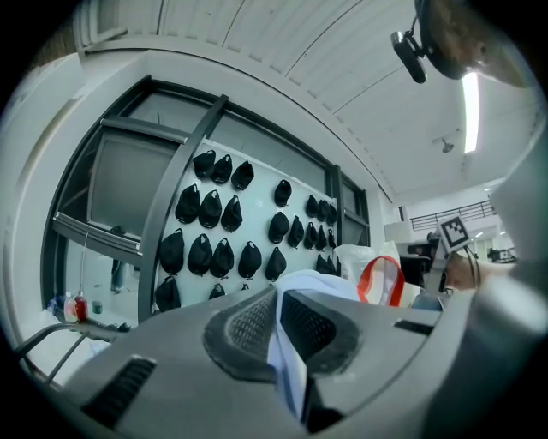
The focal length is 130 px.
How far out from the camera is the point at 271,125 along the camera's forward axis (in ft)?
4.064

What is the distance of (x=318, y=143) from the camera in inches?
56.55

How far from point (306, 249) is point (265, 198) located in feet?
2.067

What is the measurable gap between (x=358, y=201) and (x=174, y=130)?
9.156 ft

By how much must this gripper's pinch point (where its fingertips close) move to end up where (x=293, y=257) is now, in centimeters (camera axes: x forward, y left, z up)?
(101.7, -15.9, -27.7)

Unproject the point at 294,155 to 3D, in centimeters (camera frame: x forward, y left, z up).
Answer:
(152.2, -25.7, 82.4)

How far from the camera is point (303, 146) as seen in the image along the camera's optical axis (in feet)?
4.812

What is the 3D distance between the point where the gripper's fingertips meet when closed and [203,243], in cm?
77.2

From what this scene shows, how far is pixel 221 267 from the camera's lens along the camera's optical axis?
2.367 feet

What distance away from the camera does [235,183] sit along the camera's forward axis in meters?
0.924

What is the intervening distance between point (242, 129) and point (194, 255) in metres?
1.288

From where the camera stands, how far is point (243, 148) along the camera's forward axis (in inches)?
45.39

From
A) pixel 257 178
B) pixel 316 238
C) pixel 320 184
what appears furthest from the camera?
pixel 320 184

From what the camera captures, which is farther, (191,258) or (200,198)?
(200,198)

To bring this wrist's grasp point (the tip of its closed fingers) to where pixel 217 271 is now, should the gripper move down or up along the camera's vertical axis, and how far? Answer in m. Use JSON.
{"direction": "down", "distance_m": 0.259}

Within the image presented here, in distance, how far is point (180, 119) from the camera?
2.804 ft

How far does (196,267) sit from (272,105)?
5.104ft

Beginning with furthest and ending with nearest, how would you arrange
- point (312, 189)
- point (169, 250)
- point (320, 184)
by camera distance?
point (320, 184) > point (312, 189) > point (169, 250)

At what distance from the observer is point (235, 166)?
98.7cm

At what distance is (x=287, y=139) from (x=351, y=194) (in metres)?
1.567

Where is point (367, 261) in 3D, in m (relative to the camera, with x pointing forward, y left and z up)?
(0.745, -0.630, -0.279)

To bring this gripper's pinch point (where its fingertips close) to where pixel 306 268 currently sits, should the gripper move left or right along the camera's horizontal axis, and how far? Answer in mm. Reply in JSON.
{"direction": "right", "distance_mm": 293}

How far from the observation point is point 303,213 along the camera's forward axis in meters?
1.288

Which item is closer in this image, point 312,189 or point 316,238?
point 316,238

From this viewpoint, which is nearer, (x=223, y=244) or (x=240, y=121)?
(x=223, y=244)

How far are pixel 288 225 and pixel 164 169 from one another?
1.109 m

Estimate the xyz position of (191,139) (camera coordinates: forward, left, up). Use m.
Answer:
(0.729, 0.585, 0.574)
